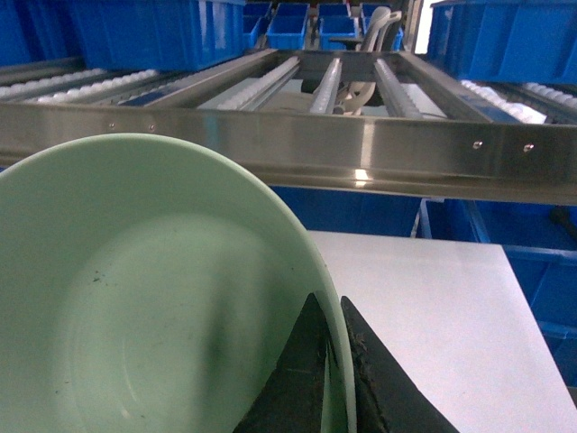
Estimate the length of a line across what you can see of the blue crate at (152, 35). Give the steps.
Real size ≈ 47.0 cm
Edge pixels: (80, 35), (242, 35)
Size in pixels = 242 - 80 = 162 px
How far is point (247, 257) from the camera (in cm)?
11.6
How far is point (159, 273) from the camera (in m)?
0.12
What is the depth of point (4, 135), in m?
0.52
